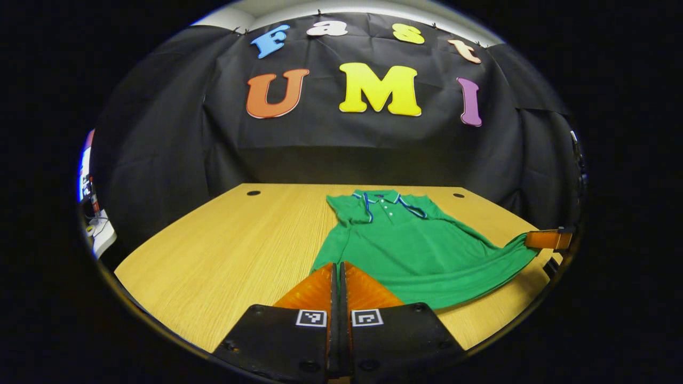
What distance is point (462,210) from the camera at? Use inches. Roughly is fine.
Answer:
Estimated at 17 in.
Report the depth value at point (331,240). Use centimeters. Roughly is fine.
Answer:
Approximately 30 cm.
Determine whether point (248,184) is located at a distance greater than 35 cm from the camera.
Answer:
Yes.
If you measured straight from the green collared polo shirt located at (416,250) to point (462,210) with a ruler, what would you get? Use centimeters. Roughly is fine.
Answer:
Around 29 cm, point to point.
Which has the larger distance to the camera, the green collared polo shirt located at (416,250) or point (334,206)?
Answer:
Point (334,206) is further away.
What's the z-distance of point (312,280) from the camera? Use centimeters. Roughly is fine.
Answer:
Point (312,280) sits about 12 cm away.
